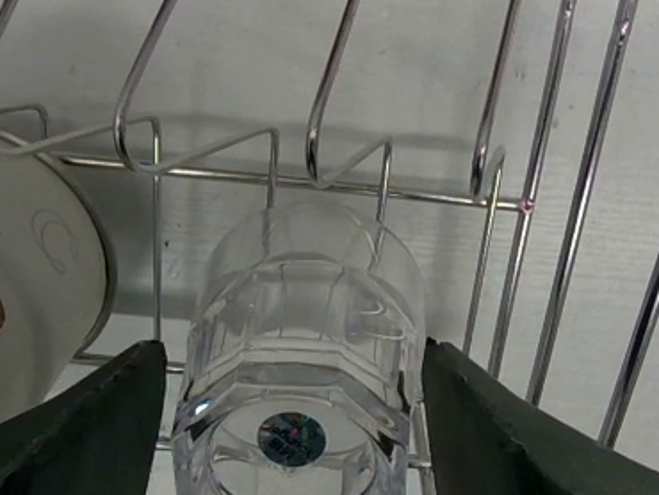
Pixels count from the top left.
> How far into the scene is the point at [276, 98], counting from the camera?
around 20.4 centimeters
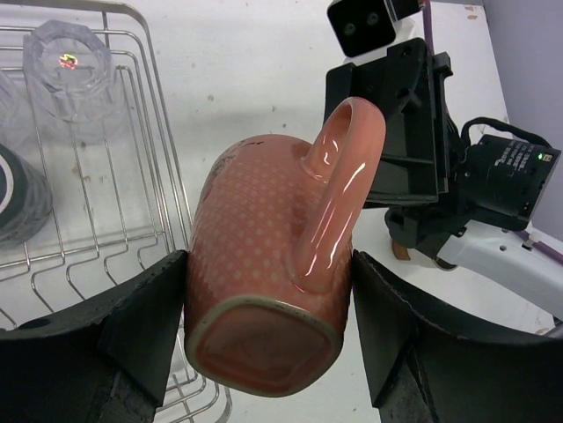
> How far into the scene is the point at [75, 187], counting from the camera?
around 37.5 centimeters
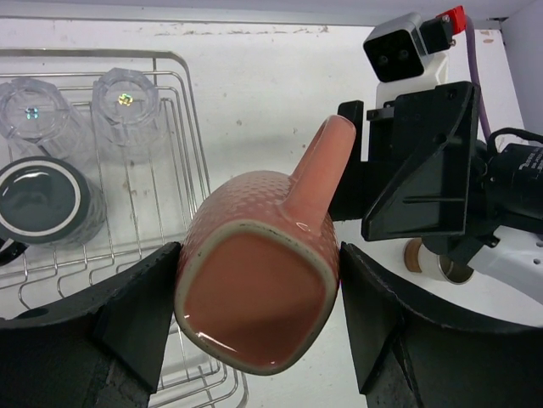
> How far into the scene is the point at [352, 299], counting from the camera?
around 12.1 centimeters
